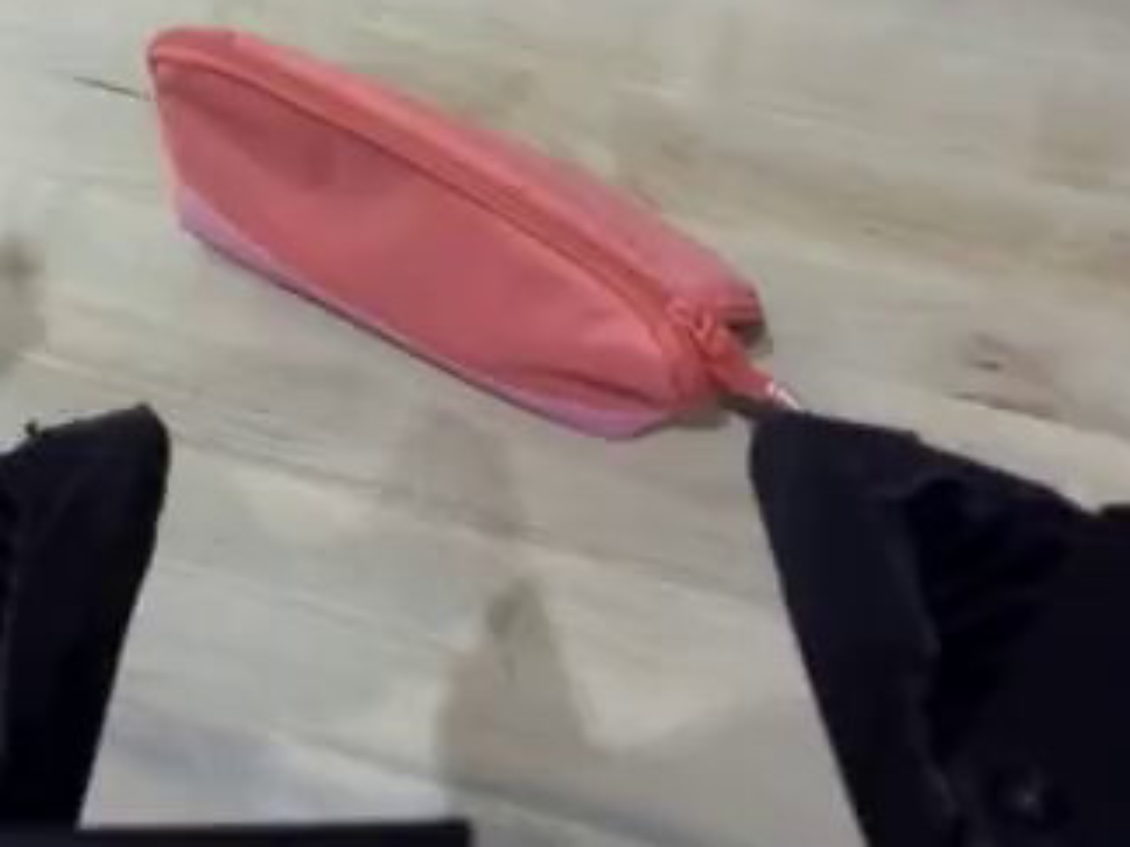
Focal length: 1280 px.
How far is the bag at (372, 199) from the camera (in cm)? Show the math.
Physical size: about 24.2 cm
Opposite edges: (155, 91), (775, 401)
Apparent size = sqrt((775 - 155)^2 + (401 - 91)^2) = 693 px
Distance = focal length * physical size / apparent size = 1280 * 24.2 / 693 = 44.7 cm
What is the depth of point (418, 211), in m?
0.42
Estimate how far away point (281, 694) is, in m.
0.46
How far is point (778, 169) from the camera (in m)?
0.50
